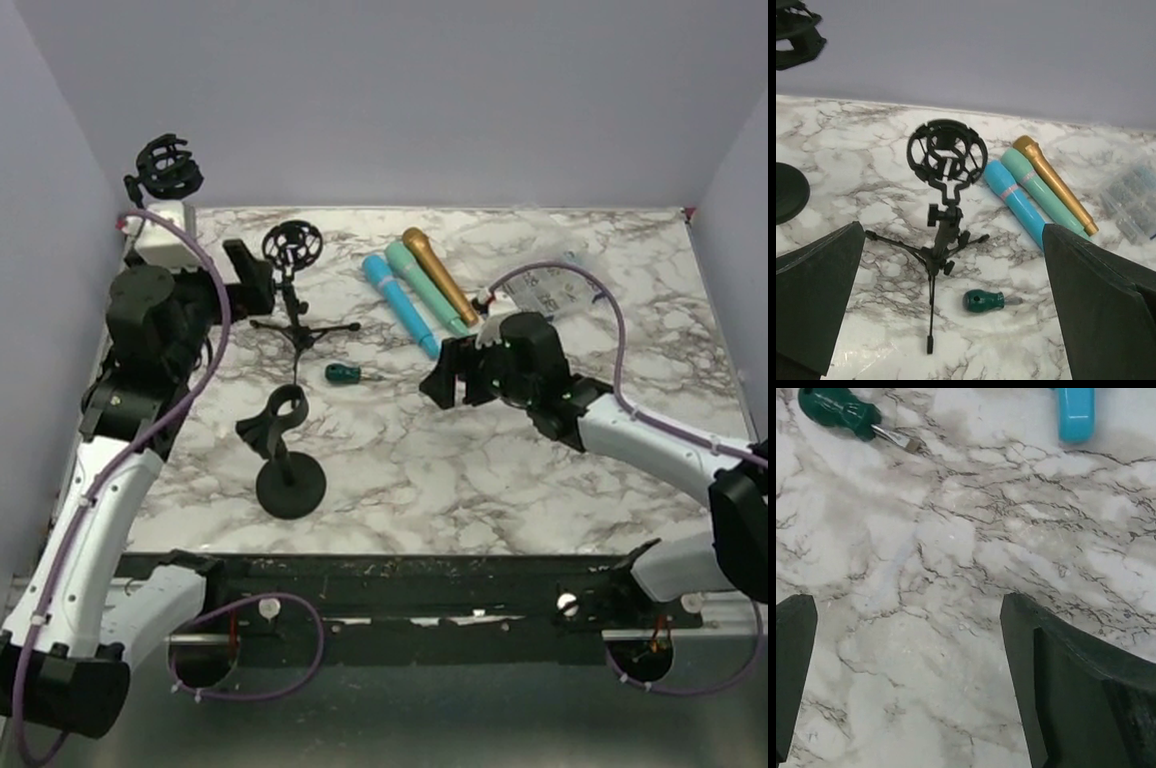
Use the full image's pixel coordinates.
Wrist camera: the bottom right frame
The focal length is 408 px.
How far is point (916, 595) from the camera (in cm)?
27.0
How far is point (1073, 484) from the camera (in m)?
0.240
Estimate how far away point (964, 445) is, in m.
0.269
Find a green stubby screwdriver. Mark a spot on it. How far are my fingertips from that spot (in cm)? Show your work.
Where the fingertips would meet: at (908, 604), depth ≈ 14.9 cm
Green stubby screwdriver: at (844, 407), depth ≈ 27.6 cm
Ahead = object depth - fingertip depth = 27.6 - 14.9 = 12.7 cm
Right of the fingertips ≈ -4.8 cm
Down from the fingertips ≈ -11.7 cm
Total distance = √(ahead² + right² + down²) = √(12.7² + (-4.8)² + (-11.7)²) = 17.9 cm
